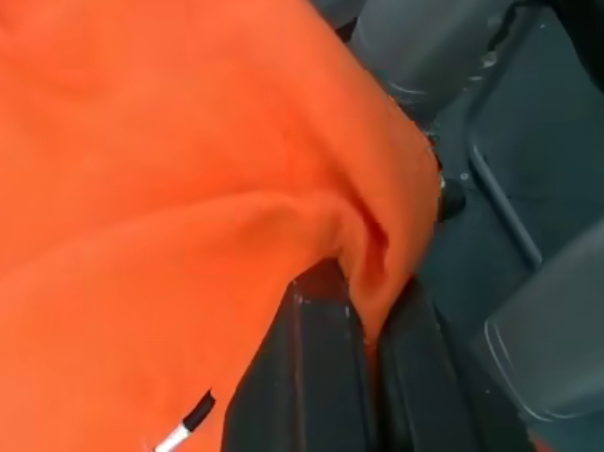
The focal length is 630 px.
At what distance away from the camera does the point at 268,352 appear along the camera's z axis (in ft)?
0.238

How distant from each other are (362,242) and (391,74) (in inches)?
15.82

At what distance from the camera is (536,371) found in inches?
15.77

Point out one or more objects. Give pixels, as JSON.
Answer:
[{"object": "fabric", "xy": [98, 231]}]

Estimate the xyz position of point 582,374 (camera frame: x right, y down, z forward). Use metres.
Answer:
(0.164, 0.088, 0.370)

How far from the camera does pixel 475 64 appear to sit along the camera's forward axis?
451mm

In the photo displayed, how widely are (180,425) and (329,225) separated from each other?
0.178 feet

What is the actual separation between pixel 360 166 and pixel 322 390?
3.2cm

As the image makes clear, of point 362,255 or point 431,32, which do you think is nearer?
point 362,255

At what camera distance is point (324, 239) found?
0.087 m

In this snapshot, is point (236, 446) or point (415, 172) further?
point (415, 172)

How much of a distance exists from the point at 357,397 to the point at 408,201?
0.094 ft

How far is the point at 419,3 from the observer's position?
0.402 metres

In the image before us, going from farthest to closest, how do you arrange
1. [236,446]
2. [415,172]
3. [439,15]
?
1. [439,15]
2. [415,172]
3. [236,446]

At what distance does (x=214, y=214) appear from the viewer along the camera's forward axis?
10.8 cm

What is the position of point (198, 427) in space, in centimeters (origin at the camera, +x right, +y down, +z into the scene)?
(-1.9, 3.7, 11.5)

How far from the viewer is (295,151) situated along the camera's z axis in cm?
10.1

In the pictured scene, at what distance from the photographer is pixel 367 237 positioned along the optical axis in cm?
8.3
